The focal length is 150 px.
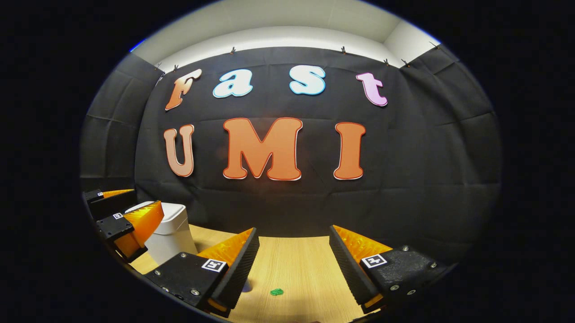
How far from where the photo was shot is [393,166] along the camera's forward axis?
0.65 meters

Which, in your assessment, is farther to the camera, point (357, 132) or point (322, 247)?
point (357, 132)

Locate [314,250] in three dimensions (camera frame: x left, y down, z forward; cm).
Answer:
(-12.3, 44.9, 55.1)

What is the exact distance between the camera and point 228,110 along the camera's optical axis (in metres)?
0.63

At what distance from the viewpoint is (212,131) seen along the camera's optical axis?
2.035 feet

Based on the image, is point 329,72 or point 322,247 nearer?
point 322,247

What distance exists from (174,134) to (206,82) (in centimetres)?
41.0

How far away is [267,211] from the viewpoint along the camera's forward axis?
647 millimetres

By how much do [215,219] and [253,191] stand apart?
0.990 ft

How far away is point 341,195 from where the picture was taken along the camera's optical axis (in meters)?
0.65

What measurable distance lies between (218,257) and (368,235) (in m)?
0.90

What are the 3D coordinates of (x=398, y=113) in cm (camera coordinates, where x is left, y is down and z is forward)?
(-71.7, -39.0, 67.0)

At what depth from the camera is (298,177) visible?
63.0cm

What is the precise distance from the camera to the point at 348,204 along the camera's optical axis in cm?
65.7

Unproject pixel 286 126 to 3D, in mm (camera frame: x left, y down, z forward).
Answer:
(8, -201, 625)

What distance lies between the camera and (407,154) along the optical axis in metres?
0.65

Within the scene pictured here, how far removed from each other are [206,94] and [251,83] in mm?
272

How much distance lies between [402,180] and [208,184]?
1072 millimetres

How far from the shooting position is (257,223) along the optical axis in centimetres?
65.5

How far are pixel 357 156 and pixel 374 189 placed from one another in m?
0.23
